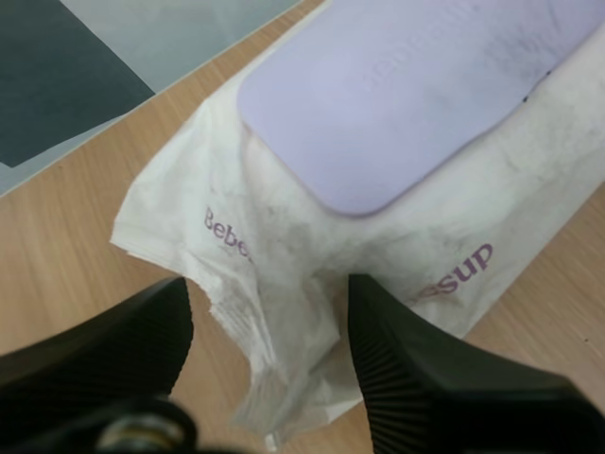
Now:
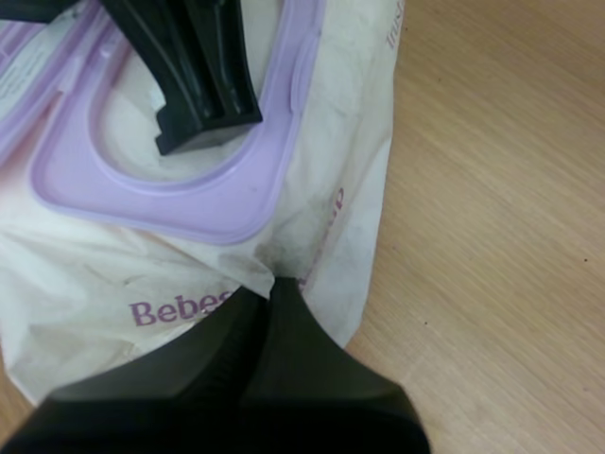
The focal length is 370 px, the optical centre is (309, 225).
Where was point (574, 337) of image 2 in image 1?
out of view
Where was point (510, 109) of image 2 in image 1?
out of view
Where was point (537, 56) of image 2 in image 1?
out of view
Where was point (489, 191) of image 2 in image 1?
out of view
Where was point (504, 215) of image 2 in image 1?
out of view
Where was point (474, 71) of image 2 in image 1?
out of view
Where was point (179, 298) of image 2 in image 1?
moved
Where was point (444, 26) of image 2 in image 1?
out of view
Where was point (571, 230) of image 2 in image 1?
out of view
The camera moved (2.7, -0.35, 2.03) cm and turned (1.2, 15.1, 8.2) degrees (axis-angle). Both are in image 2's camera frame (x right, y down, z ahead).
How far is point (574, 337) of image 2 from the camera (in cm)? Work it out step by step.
In image 1: out of view, so can't triangulate
Depth: about 14.5 cm
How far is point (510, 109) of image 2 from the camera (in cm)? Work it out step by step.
In image 1: out of view, so can't triangulate
Depth: about 18.2 cm
